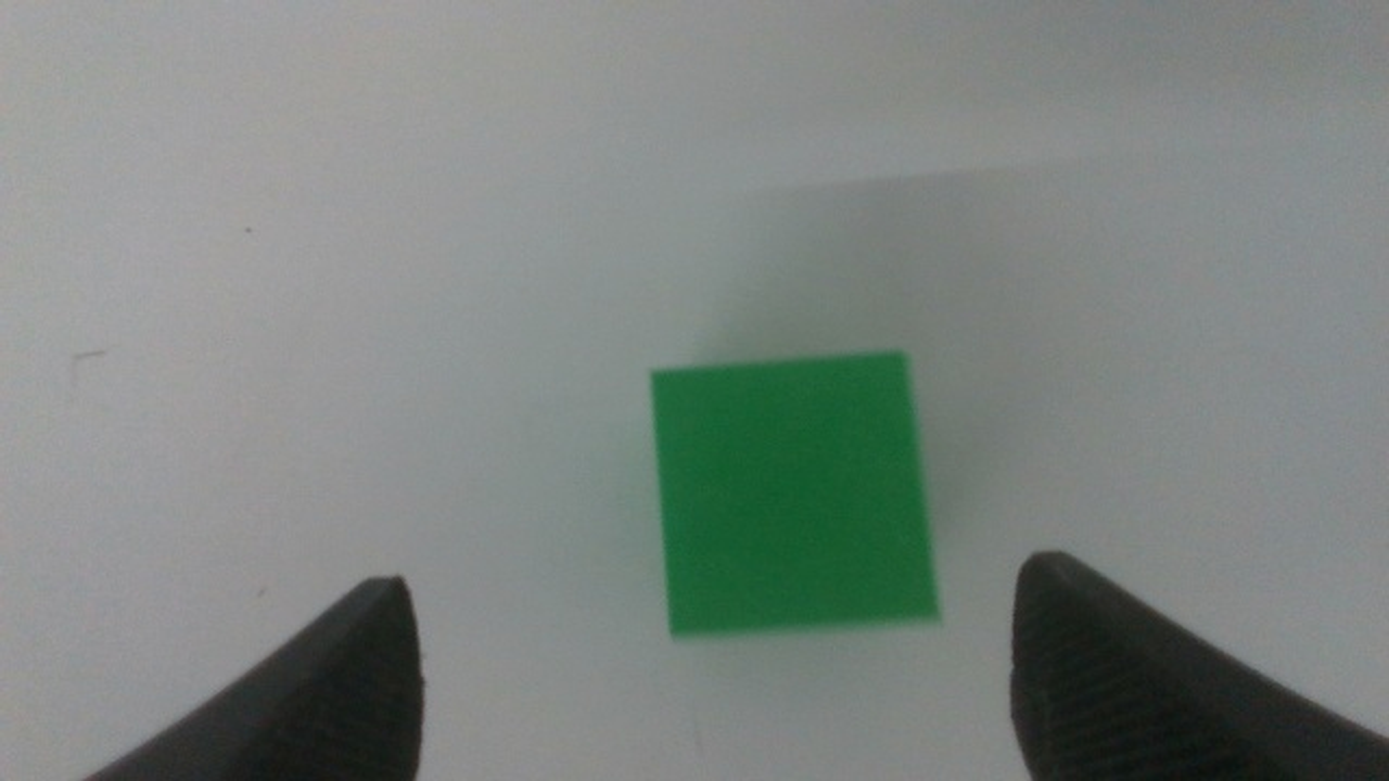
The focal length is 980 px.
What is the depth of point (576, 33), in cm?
25.3
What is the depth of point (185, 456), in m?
0.24
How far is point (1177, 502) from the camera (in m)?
0.23
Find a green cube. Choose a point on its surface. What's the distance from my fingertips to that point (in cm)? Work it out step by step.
Where the fingertips would meet: pixel (735, 631), depth: about 11.9 cm
Green cube: pixel (793, 502), depth: about 18.3 cm
Forward = object depth - fingertip depth = 18.3 - 11.9 = 6.4 cm
Right of the fingertips: about 1.3 cm
Down from the fingertips: about -0.9 cm
Total distance = sqrt(forward^2 + right^2 + down^2) = sqrt(6.4^2 + 1.3^2 + (-0.9)^2) = 6.6 cm
